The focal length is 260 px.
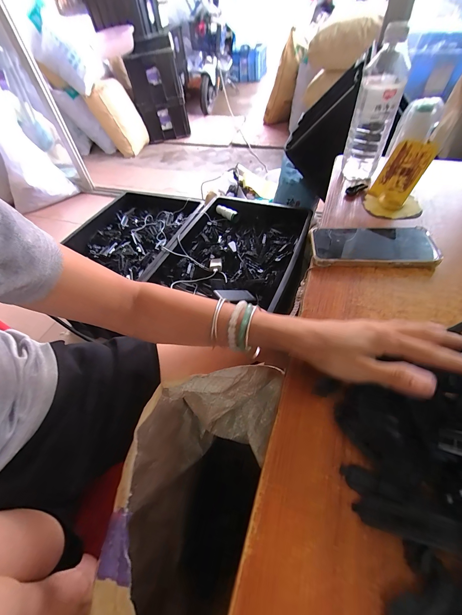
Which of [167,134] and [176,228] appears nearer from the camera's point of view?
[176,228]

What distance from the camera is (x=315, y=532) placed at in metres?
0.197

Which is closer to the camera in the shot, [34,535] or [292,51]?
[34,535]

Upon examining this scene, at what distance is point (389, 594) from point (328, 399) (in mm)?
132

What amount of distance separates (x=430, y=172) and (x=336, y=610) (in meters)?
0.748

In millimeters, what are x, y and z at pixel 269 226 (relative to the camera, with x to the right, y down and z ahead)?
(152, -321, 1030)

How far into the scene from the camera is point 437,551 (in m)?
0.180

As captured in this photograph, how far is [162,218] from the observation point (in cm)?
110.2

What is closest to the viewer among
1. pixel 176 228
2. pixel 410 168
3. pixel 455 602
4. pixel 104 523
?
pixel 455 602

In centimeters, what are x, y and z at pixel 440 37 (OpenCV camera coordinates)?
(120.3, -155.3, 150.3)

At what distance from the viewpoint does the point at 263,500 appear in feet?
0.700

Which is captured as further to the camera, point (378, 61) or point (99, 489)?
point (378, 61)

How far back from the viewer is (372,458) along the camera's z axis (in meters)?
0.223

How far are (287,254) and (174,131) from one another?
87.31 inches

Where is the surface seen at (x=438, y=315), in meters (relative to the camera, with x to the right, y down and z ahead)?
(0.253, 0.010, 0.318)

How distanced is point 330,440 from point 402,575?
91 millimetres

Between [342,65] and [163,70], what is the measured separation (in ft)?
4.948

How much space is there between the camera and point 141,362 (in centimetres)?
39.1

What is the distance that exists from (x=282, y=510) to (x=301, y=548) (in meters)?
0.025

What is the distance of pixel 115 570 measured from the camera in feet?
0.742

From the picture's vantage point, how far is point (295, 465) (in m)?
0.228

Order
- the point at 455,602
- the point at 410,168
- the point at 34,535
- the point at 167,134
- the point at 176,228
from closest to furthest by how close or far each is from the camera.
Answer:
the point at 455,602 < the point at 34,535 < the point at 410,168 < the point at 176,228 < the point at 167,134

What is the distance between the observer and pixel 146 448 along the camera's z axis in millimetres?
314
